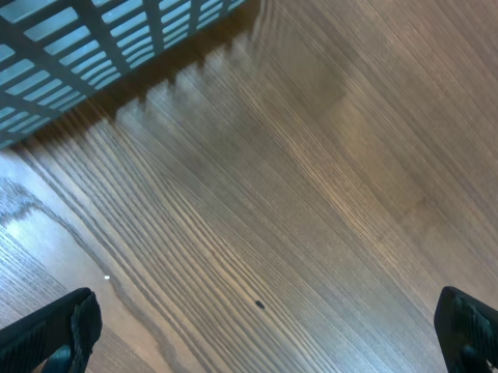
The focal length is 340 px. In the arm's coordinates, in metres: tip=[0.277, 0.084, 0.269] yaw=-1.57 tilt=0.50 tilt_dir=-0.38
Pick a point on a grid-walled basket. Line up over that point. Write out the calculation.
Grid-walled basket: pixel (31, 53)
Spot straight below the gripper: (215, 218)
Gap right in the image ≈ -0.107 m
Gap up in the image ≈ 0.106 m
Image right, in the arm's axes = (cos(yaw), sin(yaw)) = (cos(-1.57), sin(-1.57)) = (0.001, -1.000)
Image up, in the arm's axes = (-sin(yaw), cos(yaw)) = (1.000, 0.001)
Move = gap right × image right + gap up × image up = -0.107 × (0.001, -1.000) + 0.106 × (1.000, 0.001) = (0.106, 0.107) m
Target = tip + move = (0.277, 0.084) + (0.106, 0.107) = (0.383, 0.191) m
Distance to move = √(0.106² + 0.107²) = 0.151 m
Already lined up (within 0.02 m)? 0.151 ≥ 0.02, so no
